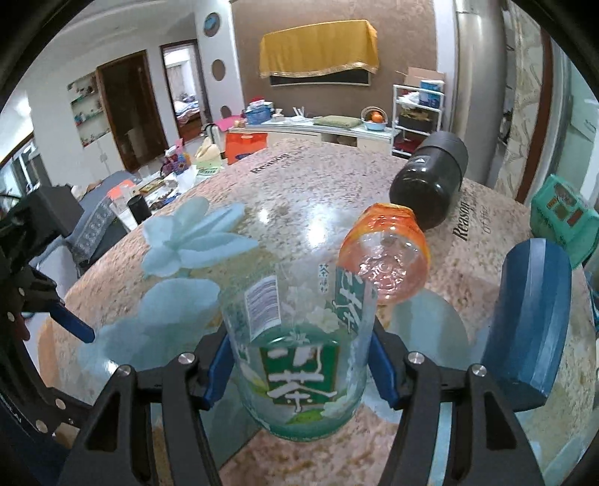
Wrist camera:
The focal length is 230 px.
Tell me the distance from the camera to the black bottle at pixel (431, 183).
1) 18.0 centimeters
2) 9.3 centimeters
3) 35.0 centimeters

1

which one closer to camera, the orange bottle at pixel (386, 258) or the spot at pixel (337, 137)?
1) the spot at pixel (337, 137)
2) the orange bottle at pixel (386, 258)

2

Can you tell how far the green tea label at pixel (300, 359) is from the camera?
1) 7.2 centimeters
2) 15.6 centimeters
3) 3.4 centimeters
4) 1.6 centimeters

1

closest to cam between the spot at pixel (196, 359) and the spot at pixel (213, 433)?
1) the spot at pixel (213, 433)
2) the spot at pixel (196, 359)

2

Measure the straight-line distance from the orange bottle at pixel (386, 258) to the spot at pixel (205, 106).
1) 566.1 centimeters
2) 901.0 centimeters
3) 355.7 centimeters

3

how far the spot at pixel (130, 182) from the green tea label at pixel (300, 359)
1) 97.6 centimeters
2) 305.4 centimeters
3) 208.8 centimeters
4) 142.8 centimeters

4

